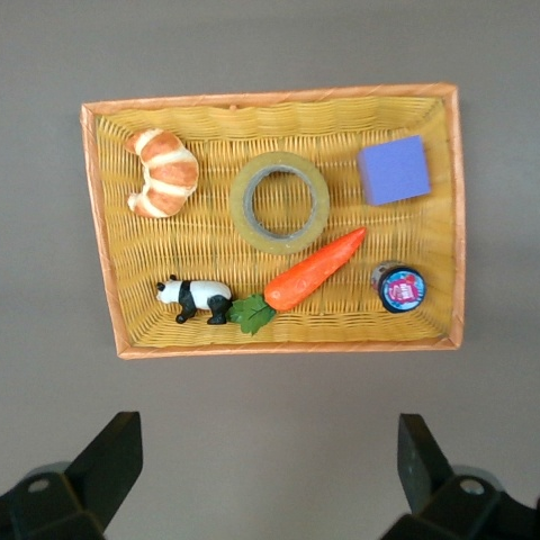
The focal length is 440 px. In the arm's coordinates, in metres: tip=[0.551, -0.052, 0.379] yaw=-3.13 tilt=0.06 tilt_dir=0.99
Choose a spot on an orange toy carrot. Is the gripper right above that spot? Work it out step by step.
Orange toy carrot: pixel (291, 286)
Going straight down, the gripper lands at: (299, 285)
Offset right in the picture ≈ -0.009 m
Offset up in the picture ≈ 0.000 m
Picture right, in the arm's axes = (cos(yaw), sin(yaw)) = (cos(-3.13), sin(-3.13)) = (-1.000, -0.012)
Picture up, in the arm's axes = (-sin(yaw), cos(yaw)) = (0.012, -1.000)
Move = offset right · picture right + offset up · picture up = -0.009 · (-1.000, -0.012) + 0.000 · (0.012, -1.000) = (0.009, 0.000) m
New position = tip + move = (0.551, -0.052) + (0.009, 0.000) = (0.560, -0.052) m
Distance to move = √(0.009² + 0.000²) = 0.009 m
Lined up (within 0.02 m)? 0.009 < 0.02, so yes
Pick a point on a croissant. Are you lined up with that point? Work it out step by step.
Croissant: pixel (170, 163)
Going straight down, the gripper lands at: (299, 285)
Offset right in the picture ≈ -0.137 m
Offset up in the picture ≈ 0.142 m
Picture right, in the arm's axes = (cos(yaw), sin(yaw)) = (cos(-3.13), sin(-3.13)) = (-1.000, -0.012)
Picture up, in the arm's axes = (-sin(yaw), cos(yaw)) = (0.012, -1.000)
Move = offset right · picture right + offset up · picture up = -0.137 · (-1.000, -0.012) + 0.142 · (0.012, -1.000) = (0.139, -0.140) m
New position = tip + move = (0.551, -0.052) + (0.139, -0.140) = (0.690, -0.192) m
Distance to move = √(0.139² + (-0.140)²) = 0.197 m
Lined up (within 0.02 m)? 0.197 ≥ 0.02, so no
